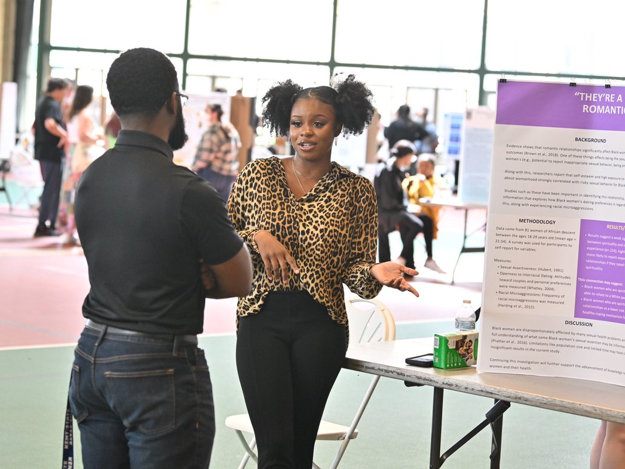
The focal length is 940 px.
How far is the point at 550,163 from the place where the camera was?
2.63 metres

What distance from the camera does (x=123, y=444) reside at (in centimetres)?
209

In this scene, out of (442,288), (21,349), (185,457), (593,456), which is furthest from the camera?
(442,288)

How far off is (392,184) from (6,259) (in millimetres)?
4036

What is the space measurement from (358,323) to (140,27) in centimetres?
1711

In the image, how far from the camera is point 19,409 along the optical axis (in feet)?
15.5

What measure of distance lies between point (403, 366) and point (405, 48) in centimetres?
1757

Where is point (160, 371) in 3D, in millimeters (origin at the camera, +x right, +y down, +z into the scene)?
(-325, 293, 2019)

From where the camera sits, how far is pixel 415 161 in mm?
14268

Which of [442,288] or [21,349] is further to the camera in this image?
[442,288]

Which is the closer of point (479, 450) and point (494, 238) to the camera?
point (494, 238)

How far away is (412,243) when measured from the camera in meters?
10.1

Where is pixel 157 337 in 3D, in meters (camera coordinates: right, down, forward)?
(-0.33, 0.22, 2.02)

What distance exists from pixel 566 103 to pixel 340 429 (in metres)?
1.45

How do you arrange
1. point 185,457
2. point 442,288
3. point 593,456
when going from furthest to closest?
point 442,288
point 593,456
point 185,457

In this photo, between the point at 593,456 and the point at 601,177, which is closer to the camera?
the point at 601,177

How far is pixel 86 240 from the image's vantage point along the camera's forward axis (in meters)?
2.09

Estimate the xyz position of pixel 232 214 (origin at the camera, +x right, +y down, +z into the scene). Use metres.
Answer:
(-0.24, -0.06, 2.82)

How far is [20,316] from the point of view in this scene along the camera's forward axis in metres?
6.90

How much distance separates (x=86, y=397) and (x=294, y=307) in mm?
773

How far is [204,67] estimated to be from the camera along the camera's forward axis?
19.6 m

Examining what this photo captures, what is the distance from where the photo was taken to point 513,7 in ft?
63.2

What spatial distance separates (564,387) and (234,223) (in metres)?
1.06
